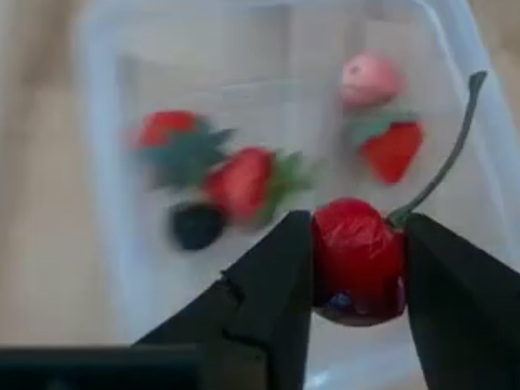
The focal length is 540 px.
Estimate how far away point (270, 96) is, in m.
0.303
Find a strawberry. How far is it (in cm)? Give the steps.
Position in the image: (387, 134)
Opposite edges: (365, 158), (416, 121)
Size in the image = √((416 − 365)² + (158 − 121)²) = 63 px
Physical size ≈ 3.5 cm
Depth = focal length × physical size / size in the image = 540 × 3.5 / 63 = 30.0 cm
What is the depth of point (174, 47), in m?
0.307
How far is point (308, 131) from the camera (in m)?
0.305
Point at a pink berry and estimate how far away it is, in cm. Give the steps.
Position in the image: (372, 79)
Opposite edges: (341, 79), (402, 79)
Size in the image = 402 − 341 = 61 px
Physical size ≈ 3.4 cm
Depth = focal length × physical size / size in the image = 540 × 3.4 / 61 = 30.1 cm
